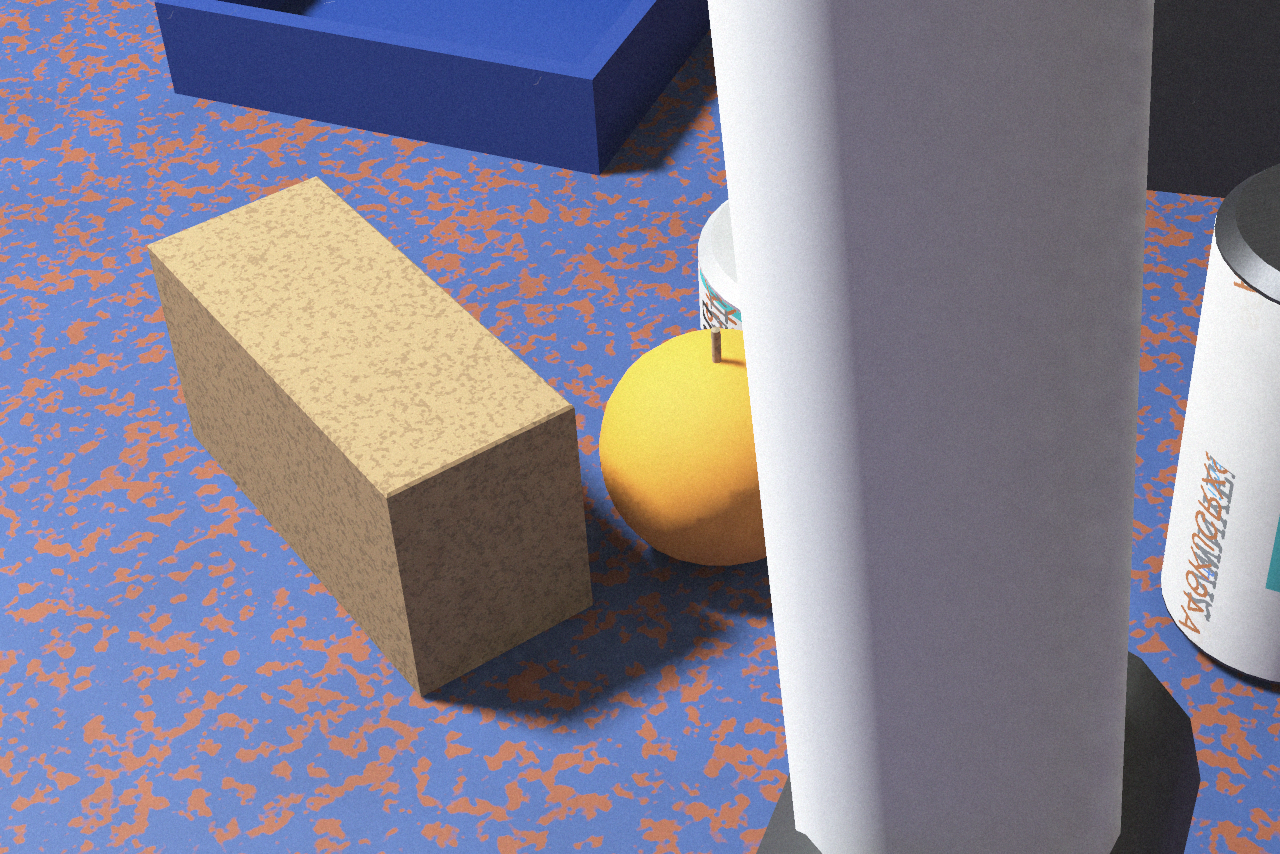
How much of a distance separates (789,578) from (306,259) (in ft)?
0.967

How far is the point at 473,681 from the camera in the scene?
55.0 centimetres

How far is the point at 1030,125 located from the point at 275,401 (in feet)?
1.079

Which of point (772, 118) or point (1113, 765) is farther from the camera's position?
point (1113, 765)

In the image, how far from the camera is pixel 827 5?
0.787 feet

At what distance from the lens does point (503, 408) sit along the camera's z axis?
0.523 metres

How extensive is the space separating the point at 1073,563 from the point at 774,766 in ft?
0.779

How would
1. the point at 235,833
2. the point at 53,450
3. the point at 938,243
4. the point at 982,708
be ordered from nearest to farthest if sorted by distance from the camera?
the point at 938,243 < the point at 982,708 < the point at 235,833 < the point at 53,450

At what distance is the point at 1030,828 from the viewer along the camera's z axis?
1.072ft

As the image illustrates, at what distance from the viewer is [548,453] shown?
0.526m

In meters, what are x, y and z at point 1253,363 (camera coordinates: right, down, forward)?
(0.139, -0.014, 0.478)

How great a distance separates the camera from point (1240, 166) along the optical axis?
2.261 feet

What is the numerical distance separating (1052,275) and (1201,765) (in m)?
0.287

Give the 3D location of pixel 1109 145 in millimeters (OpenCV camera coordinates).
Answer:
(57, -34, 257)

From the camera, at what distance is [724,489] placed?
54.0cm

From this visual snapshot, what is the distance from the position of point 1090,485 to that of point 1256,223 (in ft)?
0.694

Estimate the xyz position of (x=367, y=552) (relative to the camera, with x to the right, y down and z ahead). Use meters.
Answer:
(-0.068, 0.032, 0.532)

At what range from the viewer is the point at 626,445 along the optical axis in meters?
0.550

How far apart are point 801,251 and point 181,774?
31.7cm

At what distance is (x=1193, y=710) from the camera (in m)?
0.530

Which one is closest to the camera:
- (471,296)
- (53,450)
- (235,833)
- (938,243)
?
(938,243)

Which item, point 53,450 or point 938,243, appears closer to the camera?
point 938,243

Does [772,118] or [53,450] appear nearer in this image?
[772,118]
